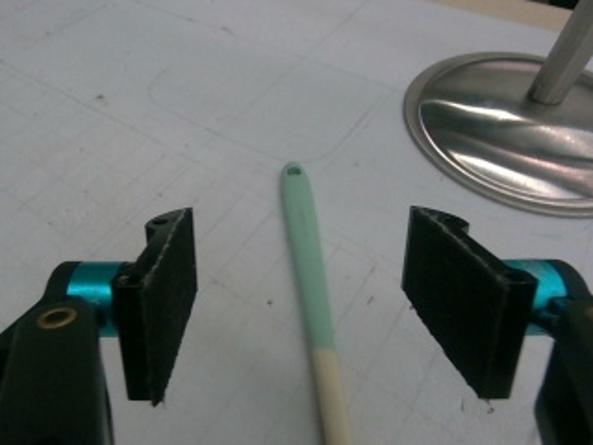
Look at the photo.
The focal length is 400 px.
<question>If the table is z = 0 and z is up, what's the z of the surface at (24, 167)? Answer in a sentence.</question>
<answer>It's 0 mm up.</answer>
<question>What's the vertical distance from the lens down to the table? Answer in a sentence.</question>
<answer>The camera is at 166 mm.</answer>
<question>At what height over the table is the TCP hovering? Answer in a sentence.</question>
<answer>The tips are 72 mm up.</answer>
